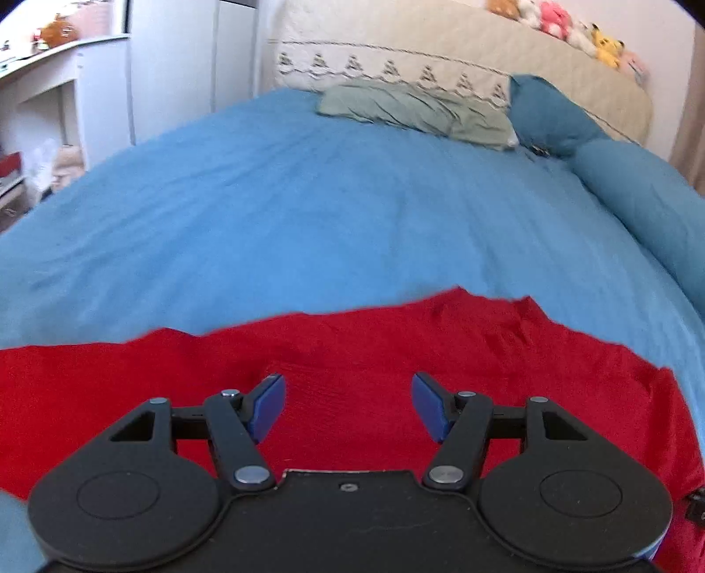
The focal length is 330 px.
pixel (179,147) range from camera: 51.6 cm
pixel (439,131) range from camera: 86.3 cm
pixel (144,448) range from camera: 6.3 cm
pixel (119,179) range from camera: 39.4 cm
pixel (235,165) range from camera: 47.3 cm
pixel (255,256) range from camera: 30.3 cm
